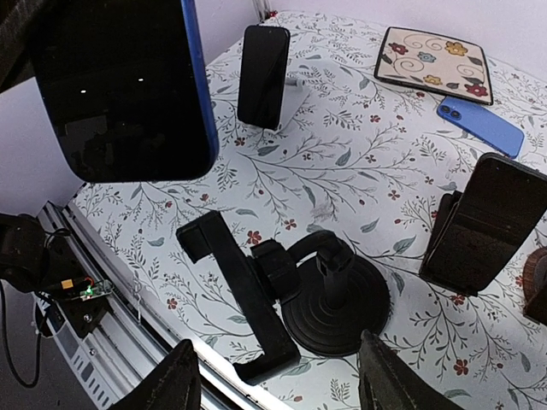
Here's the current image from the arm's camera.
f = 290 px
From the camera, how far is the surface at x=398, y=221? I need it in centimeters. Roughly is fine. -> In camera coordinates, the surface at x=398, y=221 has a depth of 32 cm.
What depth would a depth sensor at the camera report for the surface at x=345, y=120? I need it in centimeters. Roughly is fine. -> The surface at x=345, y=120 has a depth from the camera of 42 cm.
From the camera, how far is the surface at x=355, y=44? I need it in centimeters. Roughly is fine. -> The depth of the surface at x=355, y=44 is 52 cm.
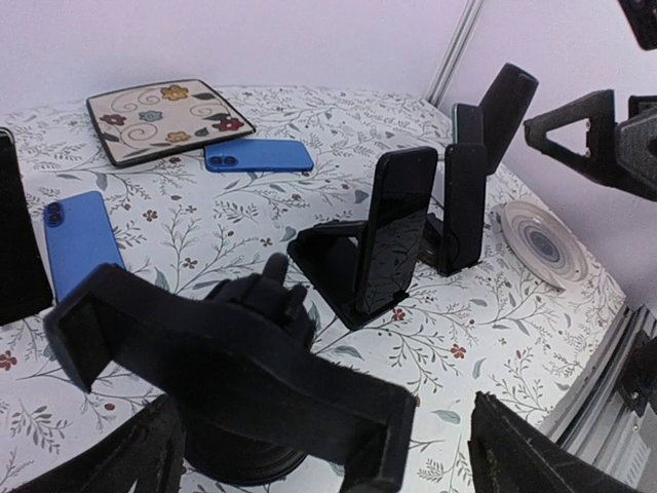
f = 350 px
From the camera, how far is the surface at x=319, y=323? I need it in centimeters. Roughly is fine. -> In camera coordinates, the surface at x=319, y=323 has a depth of 31 cm.
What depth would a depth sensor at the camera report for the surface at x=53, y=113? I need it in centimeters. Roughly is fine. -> The surface at x=53, y=113 has a depth from the camera of 42 cm.
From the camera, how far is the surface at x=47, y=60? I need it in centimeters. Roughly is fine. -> The depth of the surface at x=47, y=60 is 38 cm.
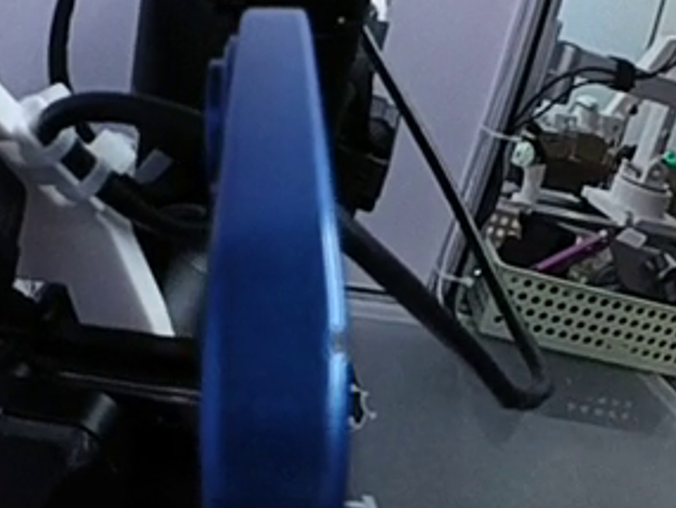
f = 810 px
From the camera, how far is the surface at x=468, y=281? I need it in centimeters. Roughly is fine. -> In camera coordinates, the surface at x=468, y=281 has a depth of 85 cm.
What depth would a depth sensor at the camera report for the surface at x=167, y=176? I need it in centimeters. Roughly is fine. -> The surface at x=167, y=176 has a depth from the camera of 19 cm.
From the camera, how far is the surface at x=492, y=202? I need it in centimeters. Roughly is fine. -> The depth of the surface at x=492, y=202 is 82 cm.
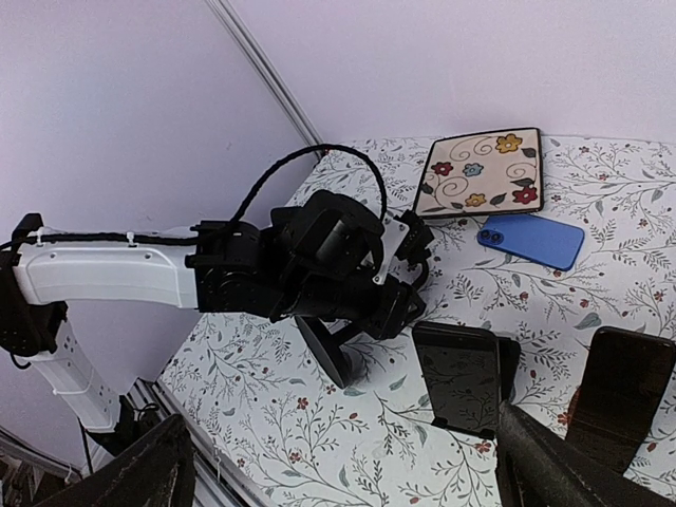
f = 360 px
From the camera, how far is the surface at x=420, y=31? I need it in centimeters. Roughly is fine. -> In camera coordinates, the surface at x=420, y=31 has a depth of 53 cm.
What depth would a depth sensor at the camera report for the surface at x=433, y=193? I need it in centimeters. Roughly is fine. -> The surface at x=433, y=193 has a depth from the camera of 58 cm.
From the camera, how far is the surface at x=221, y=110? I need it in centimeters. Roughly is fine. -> The depth of the surface at x=221, y=110 is 74 cm.
